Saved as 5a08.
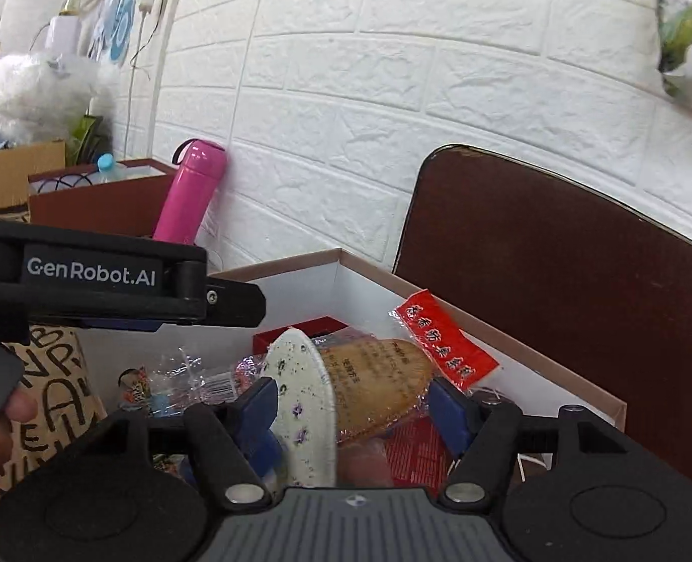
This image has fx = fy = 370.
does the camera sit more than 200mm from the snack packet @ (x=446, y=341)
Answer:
yes
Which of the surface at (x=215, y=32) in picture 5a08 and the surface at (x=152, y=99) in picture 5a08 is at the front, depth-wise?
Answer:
the surface at (x=215, y=32) in picture 5a08
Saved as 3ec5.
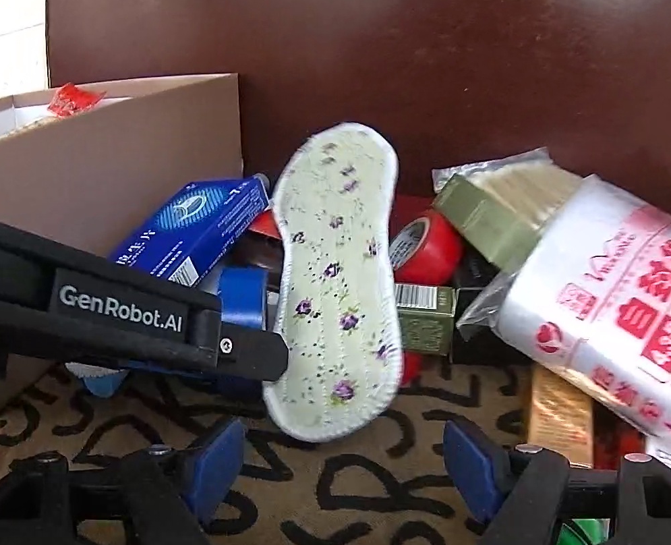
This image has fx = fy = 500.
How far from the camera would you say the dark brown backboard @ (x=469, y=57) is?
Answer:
297mm
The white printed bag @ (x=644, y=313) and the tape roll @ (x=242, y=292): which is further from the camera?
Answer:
the tape roll
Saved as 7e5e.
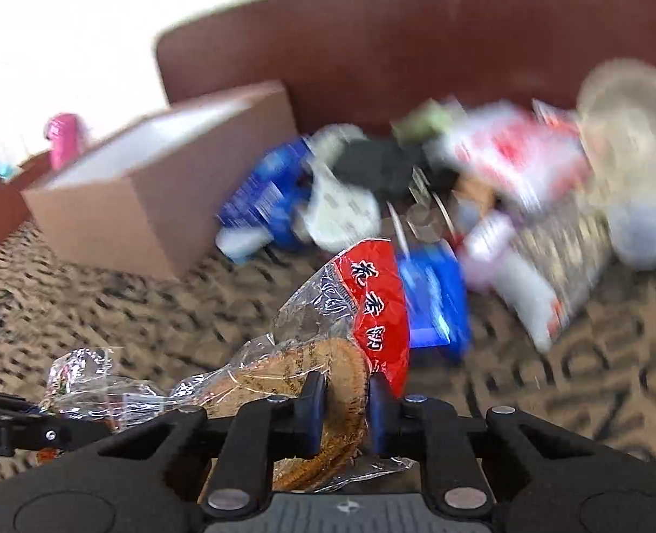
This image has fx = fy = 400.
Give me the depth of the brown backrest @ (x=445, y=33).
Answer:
360mm
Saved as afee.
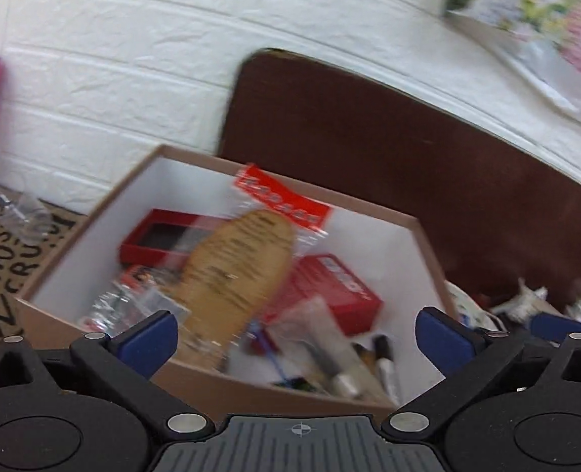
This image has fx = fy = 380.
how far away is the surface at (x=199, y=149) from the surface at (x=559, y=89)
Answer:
432mm
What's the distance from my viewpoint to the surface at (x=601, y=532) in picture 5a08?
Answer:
37mm
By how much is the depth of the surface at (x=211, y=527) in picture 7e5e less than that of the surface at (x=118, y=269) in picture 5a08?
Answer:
32mm
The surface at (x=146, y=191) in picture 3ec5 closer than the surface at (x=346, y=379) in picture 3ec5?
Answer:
no
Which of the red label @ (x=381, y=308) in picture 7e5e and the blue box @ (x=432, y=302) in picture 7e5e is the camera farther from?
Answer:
the blue box
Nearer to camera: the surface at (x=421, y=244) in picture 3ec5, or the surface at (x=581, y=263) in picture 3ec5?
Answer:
the surface at (x=581, y=263) in picture 3ec5
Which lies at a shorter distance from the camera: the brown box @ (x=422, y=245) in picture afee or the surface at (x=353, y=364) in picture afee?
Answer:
the surface at (x=353, y=364) in picture afee
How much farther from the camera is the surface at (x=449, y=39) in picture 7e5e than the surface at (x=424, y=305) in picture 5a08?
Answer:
58mm
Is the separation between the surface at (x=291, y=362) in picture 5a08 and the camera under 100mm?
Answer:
no
